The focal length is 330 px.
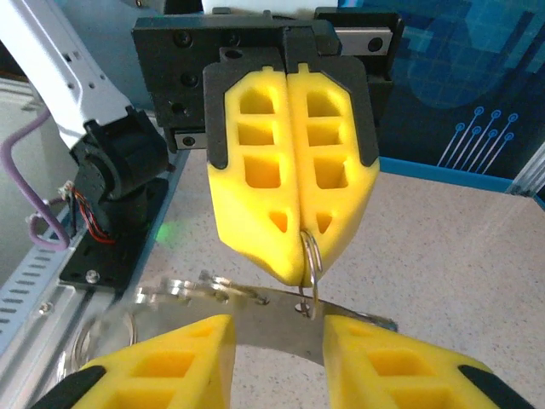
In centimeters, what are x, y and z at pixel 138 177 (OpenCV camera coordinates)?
(-14.0, -3.1, 34.4)

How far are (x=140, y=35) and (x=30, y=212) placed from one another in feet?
1.362

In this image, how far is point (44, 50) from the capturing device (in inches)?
11.62

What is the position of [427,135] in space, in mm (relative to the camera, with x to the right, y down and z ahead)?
(319, -152, 691)

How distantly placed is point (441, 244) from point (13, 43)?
0.589 metres

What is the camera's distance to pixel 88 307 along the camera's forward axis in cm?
34.4

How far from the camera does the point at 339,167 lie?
101 mm

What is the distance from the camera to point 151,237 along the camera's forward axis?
43.0 centimetres

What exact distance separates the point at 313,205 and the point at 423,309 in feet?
1.302

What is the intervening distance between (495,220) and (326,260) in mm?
644

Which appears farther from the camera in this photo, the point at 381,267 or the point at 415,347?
the point at 381,267

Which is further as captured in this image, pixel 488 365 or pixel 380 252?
pixel 380 252

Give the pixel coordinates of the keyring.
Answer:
(314, 276)

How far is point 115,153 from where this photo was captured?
1.058ft

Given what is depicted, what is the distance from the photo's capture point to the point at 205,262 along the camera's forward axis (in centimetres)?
41.6

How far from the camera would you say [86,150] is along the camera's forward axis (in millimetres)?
324

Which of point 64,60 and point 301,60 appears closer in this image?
point 301,60

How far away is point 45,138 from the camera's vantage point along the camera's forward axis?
54.3 cm
